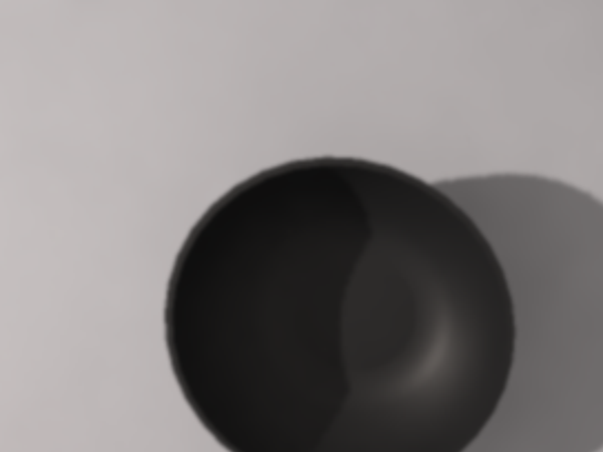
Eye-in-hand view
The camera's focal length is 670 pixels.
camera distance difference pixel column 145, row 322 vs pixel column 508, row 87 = 47 mm.
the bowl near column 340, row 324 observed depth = 310 mm.
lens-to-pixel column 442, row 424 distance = 280 mm.
